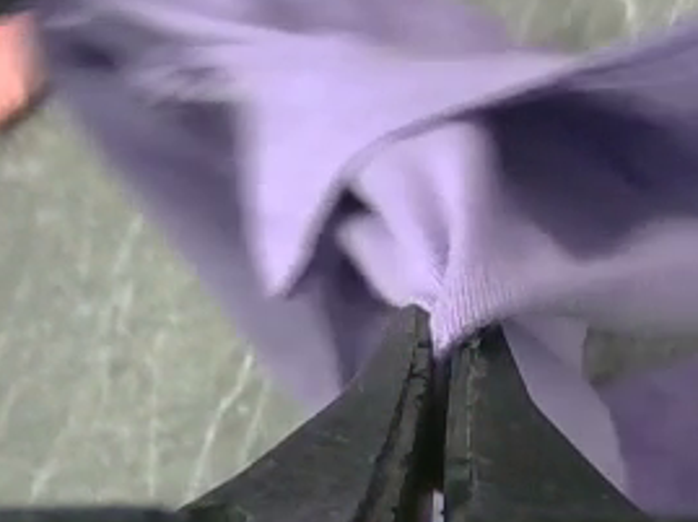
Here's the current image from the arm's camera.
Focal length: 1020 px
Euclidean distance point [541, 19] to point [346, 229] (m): 0.35
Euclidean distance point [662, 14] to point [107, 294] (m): 0.40
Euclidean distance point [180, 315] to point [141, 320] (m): 0.04
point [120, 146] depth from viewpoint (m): 0.43
